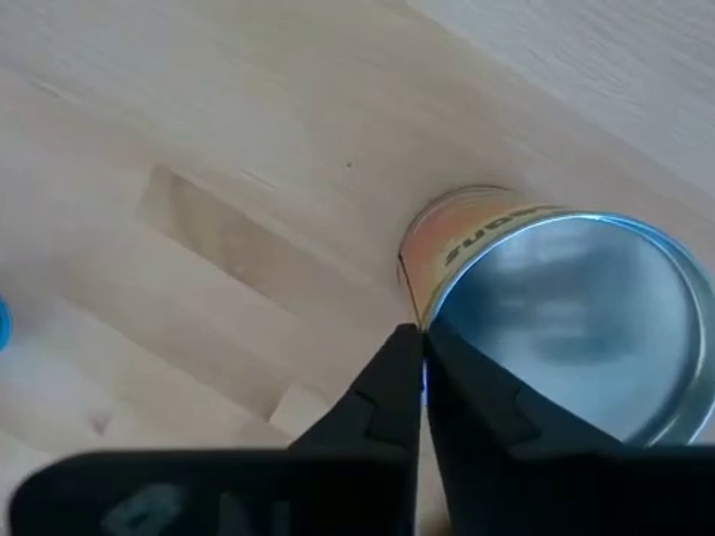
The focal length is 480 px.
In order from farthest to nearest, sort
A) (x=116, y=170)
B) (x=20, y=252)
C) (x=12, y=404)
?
1. (x=12, y=404)
2. (x=20, y=252)
3. (x=116, y=170)

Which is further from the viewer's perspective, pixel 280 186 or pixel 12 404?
pixel 12 404

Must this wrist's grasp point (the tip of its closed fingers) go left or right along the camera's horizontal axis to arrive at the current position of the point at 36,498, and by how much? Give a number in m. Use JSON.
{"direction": "left", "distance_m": 0.040}

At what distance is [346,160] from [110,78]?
10.7cm

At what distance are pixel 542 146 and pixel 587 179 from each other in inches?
0.87

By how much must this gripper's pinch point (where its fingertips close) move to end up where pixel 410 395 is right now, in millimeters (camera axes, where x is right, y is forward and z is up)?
(-9, -38, -1)

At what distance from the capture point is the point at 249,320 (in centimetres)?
38.9

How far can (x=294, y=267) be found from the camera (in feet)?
1.22

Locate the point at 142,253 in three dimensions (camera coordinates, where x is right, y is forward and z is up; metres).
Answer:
(-0.169, 0.393, 0.011)

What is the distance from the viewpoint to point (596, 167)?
185 mm

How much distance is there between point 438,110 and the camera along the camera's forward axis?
0.626ft

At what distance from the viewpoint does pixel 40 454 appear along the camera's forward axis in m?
0.45

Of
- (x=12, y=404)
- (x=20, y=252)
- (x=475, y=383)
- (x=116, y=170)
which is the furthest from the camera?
(x=12, y=404)

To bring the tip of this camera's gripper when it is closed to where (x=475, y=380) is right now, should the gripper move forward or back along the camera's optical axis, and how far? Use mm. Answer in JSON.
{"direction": "back", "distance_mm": 32}

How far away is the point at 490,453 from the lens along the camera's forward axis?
0.218ft

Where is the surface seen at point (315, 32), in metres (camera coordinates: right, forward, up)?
(-0.017, 0.193, 0.093)

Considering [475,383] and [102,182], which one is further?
[102,182]

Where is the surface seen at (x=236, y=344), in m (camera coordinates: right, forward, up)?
(-0.096, 0.395, -0.061)

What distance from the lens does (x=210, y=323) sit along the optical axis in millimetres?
395

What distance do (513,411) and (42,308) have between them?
454 millimetres

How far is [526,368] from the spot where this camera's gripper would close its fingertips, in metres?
0.04

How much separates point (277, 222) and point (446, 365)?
29.8 centimetres

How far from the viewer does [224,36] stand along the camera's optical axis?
0.654 feet

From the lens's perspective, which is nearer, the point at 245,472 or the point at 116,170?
the point at 245,472

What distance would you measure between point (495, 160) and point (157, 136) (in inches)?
5.66

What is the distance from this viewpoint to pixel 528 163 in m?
0.19

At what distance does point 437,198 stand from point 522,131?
1.66 inches
